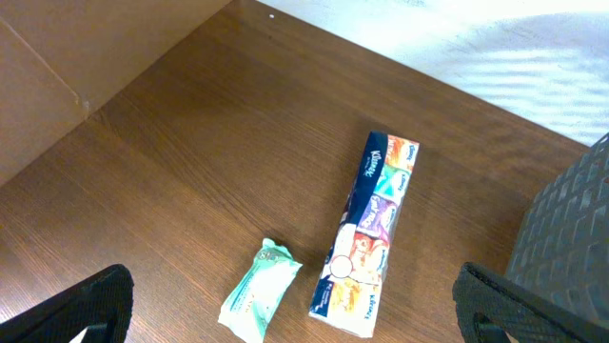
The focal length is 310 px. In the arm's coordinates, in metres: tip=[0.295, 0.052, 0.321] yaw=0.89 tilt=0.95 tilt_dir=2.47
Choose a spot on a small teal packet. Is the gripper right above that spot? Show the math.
Small teal packet: at (250, 304)
Where the gripper would land: (305, 325)
Gap right in the picture ≈ -0.065 m
Gap up in the picture ≈ 0.020 m
Picture right, in the arm's axes = (cos(yaw), sin(yaw)) = (cos(0.89), sin(0.89)) = (0.629, 0.777)
Picture up, in the arm's axes = (-sin(yaw), cos(yaw)) = (-0.777, 0.629)
Move = gap right × picture right + gap up × picture up = -0.065 × (0.629, 0.777) + 0.020 × (-0.777, 0.629) = (-0.056, -0.038) m
New position = tip + move = (0.295, 0.052) + (-0.056, -0.038) = (0.239, 0.014) m
Distance to move = √((-0.056)² + (-0.038)²) = 0.068 m
Lined up (within 0.02 m)? 0.068 ≥ 0.02, so no
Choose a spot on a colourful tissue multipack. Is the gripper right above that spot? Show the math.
Colourful tissue multipack: at (349, 285)
Where the gripper would land: (305, 325)
Gap right in the picture ≈ 0.050 m
Gap up in the picture ≈ 0.040 m
Picture right, in the arm's axes = (cos(yaw), sin(yaw)) = (cos(0.89), sin(0.89)) = (0.629, 0.777)
Picture up, in the arm's axes = (-sin(yaw), cos(yaw)) = (-0.777, 0.629)
Move = gap right × picture right + gap up × picture up = 0.050 × (0.629, 0.777) + 0.040 × (-0.777, 0.629) = (0.000, 0.064) m
New position = tip + move = (0.295, 0.052) + (0.000, 0.064) = (0.295, 0.116) m
Distance to move = √(0.000² + 0.064²) = 0.064 m
Lined up (within 0.02 m)? 0.064 ≥ 0.02, so no
